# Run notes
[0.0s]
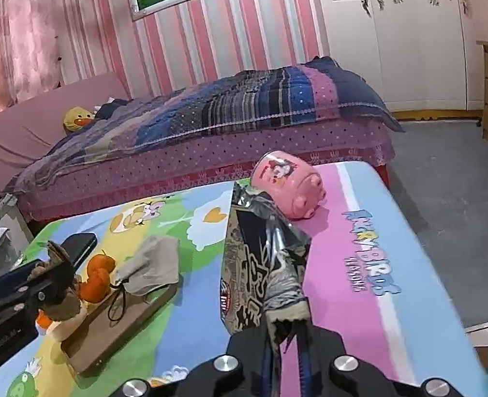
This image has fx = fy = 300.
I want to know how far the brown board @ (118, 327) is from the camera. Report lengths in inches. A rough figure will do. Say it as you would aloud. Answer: eleven inches
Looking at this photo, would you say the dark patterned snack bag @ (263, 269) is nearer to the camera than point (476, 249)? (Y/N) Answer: Y
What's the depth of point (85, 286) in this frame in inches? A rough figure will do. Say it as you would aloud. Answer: twelve inches
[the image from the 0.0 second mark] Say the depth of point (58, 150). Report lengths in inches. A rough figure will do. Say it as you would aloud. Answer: seventy inches
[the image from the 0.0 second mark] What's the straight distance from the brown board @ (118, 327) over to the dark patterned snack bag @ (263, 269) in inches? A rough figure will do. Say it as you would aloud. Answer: nine inches
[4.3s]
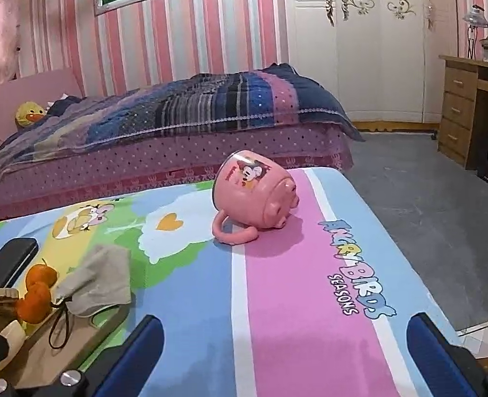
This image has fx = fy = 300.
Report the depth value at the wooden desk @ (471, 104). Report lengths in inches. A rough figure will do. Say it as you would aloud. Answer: fifty-five inches
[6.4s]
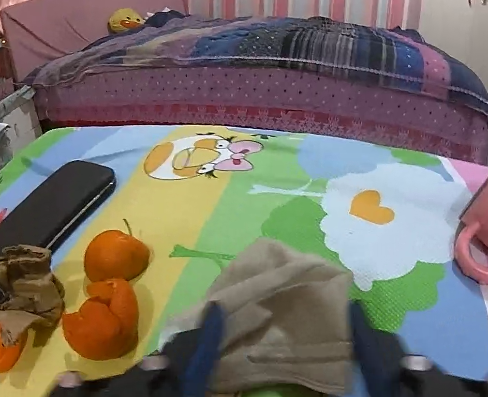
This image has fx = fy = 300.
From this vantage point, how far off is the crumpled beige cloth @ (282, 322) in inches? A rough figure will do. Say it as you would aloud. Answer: four inches
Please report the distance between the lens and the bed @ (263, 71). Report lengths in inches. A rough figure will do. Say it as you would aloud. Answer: thirty-five inches
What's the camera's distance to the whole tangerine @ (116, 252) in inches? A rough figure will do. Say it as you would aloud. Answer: six inches
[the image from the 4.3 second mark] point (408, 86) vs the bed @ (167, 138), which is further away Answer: point (408, 86)
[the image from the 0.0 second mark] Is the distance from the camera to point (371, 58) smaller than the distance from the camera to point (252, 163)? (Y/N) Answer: N
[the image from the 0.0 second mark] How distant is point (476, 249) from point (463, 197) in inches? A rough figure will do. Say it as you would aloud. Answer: fifteen inches
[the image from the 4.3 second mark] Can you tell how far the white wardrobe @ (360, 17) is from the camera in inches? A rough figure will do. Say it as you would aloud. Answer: seventy-seven inches
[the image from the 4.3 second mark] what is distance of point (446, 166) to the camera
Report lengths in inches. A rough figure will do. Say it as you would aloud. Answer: sixty-three inches
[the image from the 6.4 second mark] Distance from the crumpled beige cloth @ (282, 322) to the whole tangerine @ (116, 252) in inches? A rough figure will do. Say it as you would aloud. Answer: four inches
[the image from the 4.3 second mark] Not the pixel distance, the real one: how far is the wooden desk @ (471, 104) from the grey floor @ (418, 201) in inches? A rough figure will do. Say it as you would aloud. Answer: thirty-three inches
